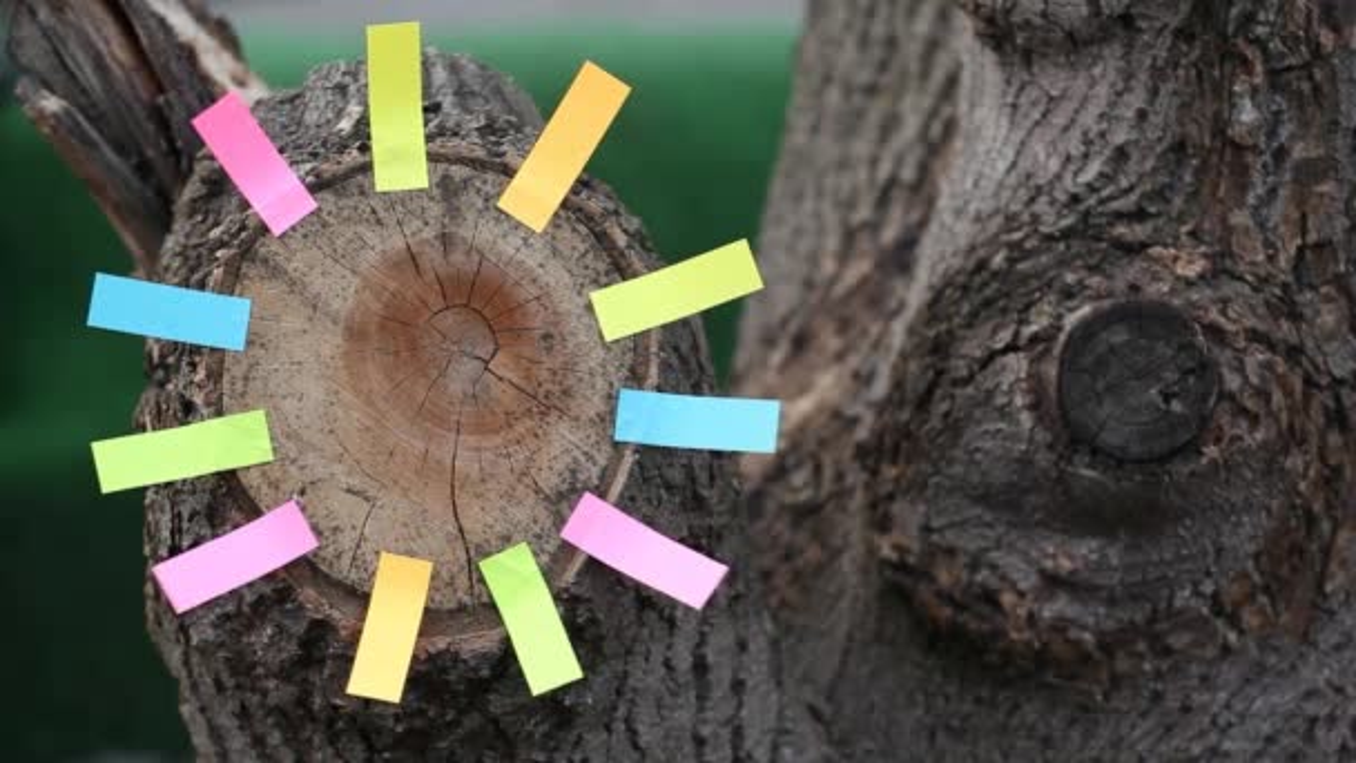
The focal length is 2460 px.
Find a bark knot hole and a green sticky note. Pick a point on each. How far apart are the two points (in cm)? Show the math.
Bark knot hole: pixel (1136, 380), depth ≈ 77.3 cm
Green sticky note: pixel (181, 451), depth ≈ 70.6 cm
Gap in the image plane ≈ 28.7 cm
Depth gap = 77.3 - 70.6 = 6.7 cm
Total distance = √(gap in the image plane² + depth gap²) = √(28.7² + 6.7²) = 29.5 cm
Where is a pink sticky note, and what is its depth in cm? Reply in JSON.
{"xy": [641, 552], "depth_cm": 72.6}
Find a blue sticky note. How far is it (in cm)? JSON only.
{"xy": [696, 422], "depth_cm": 73.4}
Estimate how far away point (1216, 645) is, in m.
0.798
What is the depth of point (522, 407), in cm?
72.2
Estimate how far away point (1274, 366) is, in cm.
78.3
